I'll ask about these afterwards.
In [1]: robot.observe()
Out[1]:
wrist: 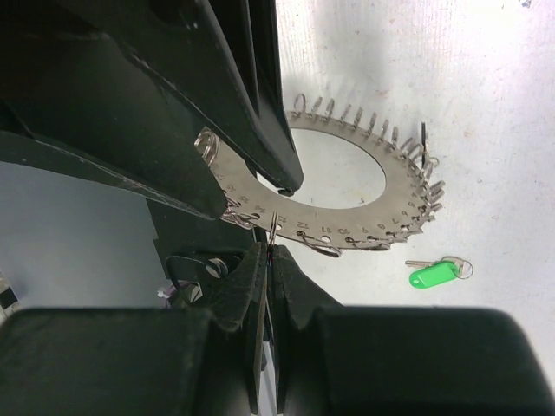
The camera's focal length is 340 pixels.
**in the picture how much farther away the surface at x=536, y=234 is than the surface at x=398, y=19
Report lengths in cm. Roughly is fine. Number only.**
4

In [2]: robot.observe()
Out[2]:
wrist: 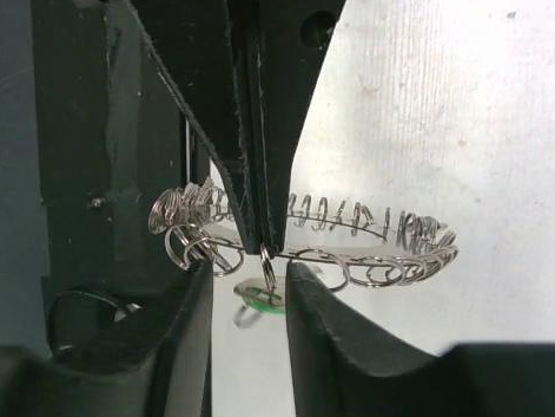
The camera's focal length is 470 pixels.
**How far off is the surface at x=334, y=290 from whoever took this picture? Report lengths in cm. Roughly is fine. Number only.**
36

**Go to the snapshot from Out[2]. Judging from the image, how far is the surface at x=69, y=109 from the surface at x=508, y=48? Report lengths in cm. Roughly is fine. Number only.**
35

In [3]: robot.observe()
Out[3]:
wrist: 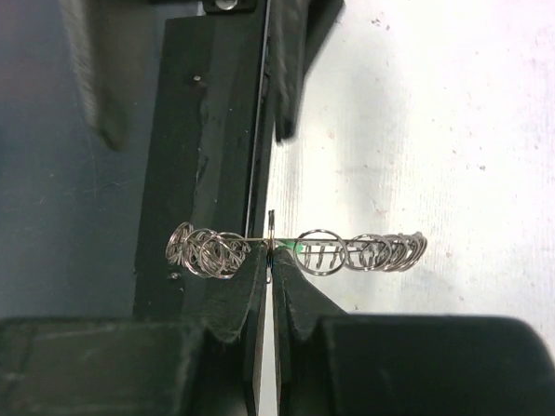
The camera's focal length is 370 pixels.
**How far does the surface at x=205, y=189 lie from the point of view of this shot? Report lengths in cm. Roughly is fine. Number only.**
43

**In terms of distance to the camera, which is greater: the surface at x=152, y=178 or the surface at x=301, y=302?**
surface at x=152, y=178

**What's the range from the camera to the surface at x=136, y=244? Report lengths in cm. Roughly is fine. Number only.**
45

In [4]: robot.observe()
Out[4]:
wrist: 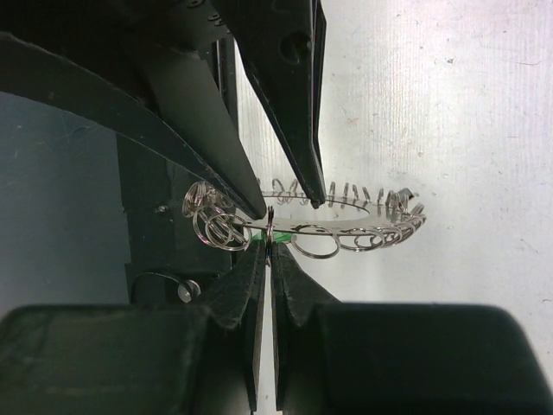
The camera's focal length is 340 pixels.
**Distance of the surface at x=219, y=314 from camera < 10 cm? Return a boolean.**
true

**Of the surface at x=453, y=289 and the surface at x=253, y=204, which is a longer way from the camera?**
surface at x=453, y=289

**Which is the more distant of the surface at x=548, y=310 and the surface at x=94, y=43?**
surface at x=548, y=310

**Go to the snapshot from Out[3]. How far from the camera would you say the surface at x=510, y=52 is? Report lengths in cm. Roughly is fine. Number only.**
37

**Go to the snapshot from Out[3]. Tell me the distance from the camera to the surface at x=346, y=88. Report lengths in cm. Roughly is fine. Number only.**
41

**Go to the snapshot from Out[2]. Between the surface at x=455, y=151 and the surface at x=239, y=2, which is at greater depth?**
surface at x=455, y=151

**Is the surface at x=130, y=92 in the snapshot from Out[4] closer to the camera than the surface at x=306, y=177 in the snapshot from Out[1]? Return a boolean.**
true

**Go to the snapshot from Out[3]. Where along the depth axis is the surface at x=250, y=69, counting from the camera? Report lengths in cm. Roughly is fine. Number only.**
44

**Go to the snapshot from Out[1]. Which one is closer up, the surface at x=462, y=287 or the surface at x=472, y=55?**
surface at x=472, y=55

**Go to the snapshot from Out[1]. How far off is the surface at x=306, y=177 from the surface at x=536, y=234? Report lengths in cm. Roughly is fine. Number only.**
21

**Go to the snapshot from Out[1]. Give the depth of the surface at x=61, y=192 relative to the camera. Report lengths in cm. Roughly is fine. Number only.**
46

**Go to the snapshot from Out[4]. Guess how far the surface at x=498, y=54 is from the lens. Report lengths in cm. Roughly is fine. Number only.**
32

